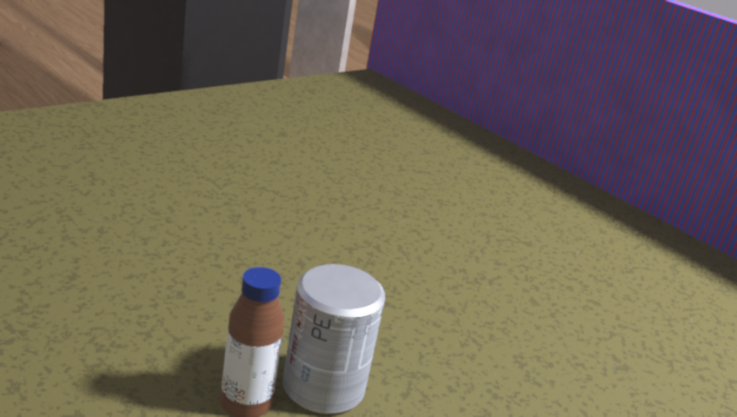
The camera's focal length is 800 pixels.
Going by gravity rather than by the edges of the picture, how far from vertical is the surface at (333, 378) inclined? 0°
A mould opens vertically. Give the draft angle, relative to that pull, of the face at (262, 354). 0°
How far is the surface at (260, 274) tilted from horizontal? 0°
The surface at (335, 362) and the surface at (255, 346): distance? 0.069 m
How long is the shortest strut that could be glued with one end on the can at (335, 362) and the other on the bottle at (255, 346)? 0.012 m
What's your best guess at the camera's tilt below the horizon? 27°
